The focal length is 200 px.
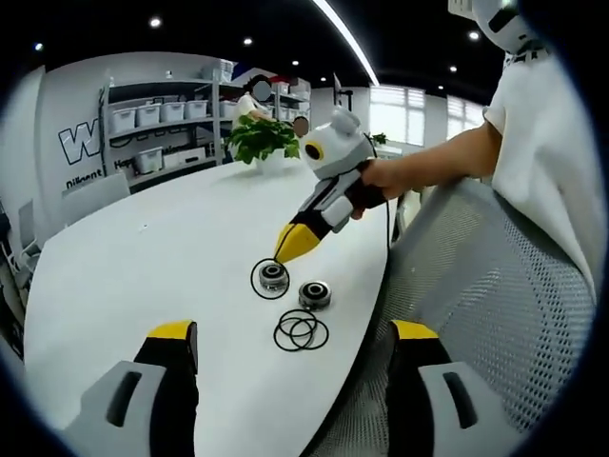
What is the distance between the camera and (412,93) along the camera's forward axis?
3848 millimetres

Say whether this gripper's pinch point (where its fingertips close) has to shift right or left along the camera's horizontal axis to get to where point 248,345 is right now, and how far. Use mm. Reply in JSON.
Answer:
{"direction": "left", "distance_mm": 60}

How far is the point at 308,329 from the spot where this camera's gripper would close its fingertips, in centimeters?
11.5

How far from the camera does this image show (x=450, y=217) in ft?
0.759

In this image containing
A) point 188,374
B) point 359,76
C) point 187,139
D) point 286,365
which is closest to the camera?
point 188,374

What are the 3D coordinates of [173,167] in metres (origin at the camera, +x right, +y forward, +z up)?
(-1.475, 1.934, 0.768)

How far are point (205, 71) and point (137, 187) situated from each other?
1.815 m

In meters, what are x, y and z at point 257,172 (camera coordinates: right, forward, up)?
(-0.221, 1.004, 0.313)

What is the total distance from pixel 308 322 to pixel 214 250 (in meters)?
0.229

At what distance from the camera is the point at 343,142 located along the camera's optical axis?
0.683 ft

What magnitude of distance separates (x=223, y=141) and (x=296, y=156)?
207.1 centimetres

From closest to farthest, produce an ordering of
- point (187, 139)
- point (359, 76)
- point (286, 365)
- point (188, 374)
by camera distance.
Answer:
point (188, 374) → point (286, 365) → point (187, 139) → point (359, 76)

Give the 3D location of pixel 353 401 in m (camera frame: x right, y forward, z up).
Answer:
(0.053, 0.142, -0.167)

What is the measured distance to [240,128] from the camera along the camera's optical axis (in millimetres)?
834

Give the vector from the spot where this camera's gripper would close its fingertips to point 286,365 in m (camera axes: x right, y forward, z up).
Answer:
(-0.017, 0.059, -0.077)

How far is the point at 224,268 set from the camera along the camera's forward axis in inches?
12.30

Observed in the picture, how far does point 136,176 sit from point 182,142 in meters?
0.956

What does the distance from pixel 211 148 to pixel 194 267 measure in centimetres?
277.9

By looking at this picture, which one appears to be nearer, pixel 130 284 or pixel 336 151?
pixel 336 151

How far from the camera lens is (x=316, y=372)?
0.167 meters

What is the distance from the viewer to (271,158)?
894 millimetres

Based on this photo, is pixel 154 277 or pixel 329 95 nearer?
pixel 154 277

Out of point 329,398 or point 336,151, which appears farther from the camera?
point 336,151

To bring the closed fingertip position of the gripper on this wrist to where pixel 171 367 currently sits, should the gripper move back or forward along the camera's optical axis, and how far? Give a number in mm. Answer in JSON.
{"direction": "back", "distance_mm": 58}

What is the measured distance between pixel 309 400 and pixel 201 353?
0.412 feet

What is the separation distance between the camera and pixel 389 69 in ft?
10.581

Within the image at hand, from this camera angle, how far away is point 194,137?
236.9 cm
